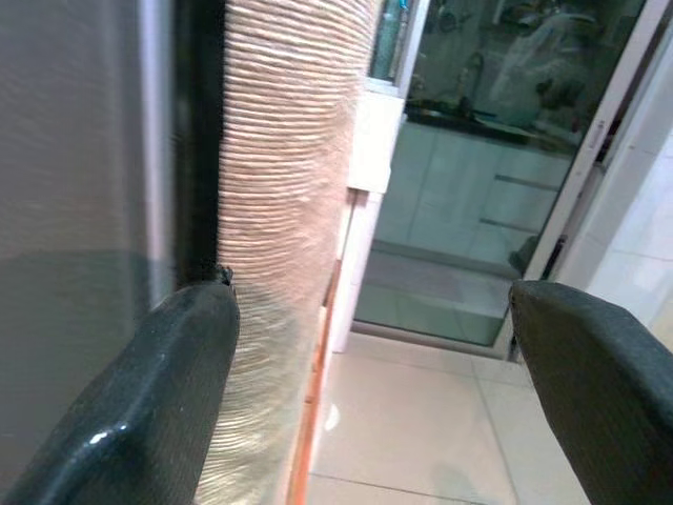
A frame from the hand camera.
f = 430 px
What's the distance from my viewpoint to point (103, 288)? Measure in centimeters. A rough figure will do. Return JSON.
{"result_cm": 11}
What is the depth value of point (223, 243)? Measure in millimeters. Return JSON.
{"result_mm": 105}
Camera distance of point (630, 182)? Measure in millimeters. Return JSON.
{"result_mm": 1069}
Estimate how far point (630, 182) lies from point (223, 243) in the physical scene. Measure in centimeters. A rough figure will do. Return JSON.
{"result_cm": 124}
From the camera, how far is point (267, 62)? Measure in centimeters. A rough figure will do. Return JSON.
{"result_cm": 9}
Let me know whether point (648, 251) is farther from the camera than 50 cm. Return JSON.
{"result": true}
